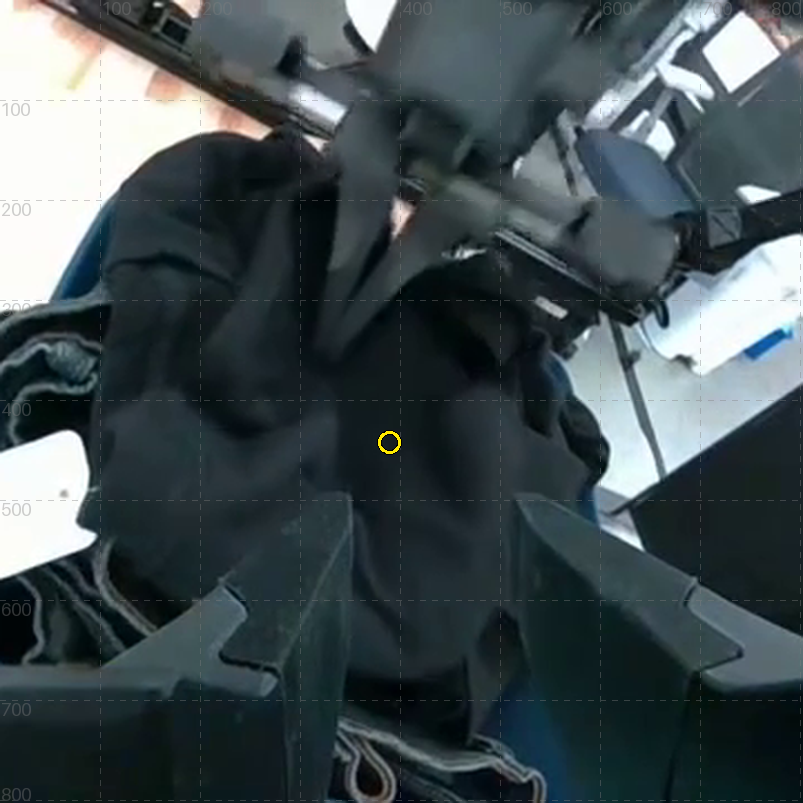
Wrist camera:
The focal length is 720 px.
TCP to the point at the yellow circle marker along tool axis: 0.155 meters.
